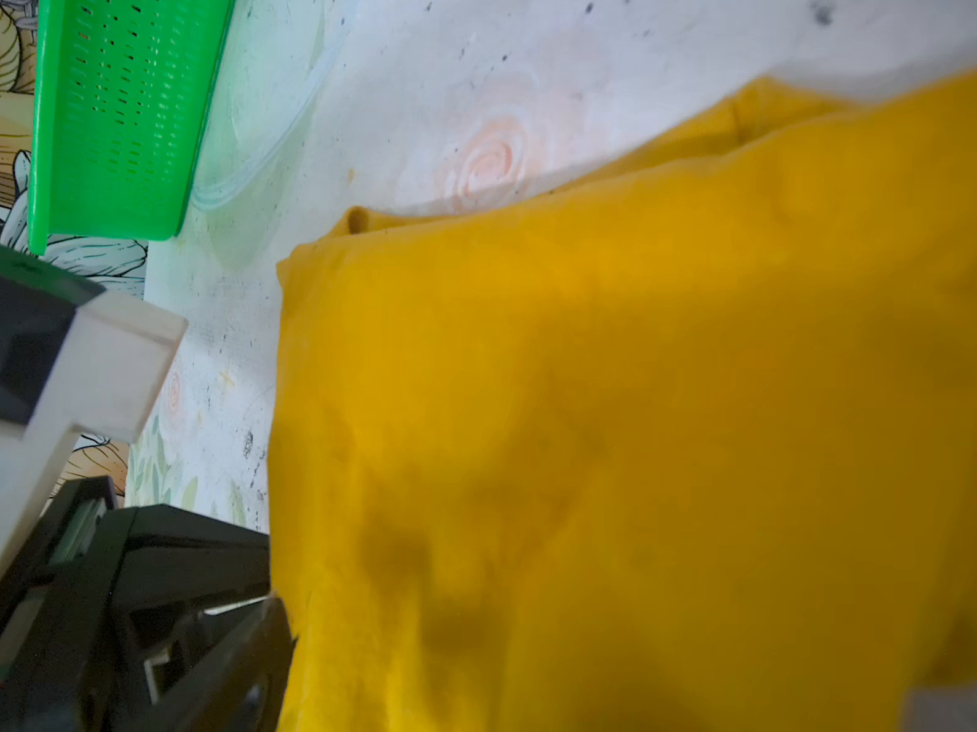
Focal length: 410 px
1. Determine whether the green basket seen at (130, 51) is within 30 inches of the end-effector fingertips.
Yes
